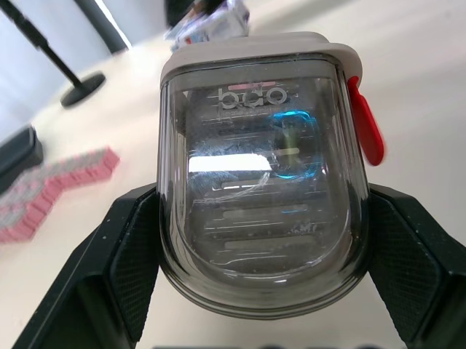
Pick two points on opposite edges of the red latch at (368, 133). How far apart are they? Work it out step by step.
Real span ≈ 3.1 cm
Edge pixels: (348, 82), (380, 162)
Apparent span = sqrt((380 - 348)^2 + (162 - 82)^2) = 86 px
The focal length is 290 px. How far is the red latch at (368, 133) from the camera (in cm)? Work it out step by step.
Depth = focal length * real span / apparent span = 290 * 3.1 / 86 = 10.5 cm
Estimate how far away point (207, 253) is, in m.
0.081
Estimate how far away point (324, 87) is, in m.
0.092
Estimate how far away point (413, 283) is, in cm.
6.5
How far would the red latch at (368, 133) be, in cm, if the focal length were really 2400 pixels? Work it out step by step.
Depth = focal length * real span / apparent span = 2400 * 3.1 / 86 = 86.5 cm
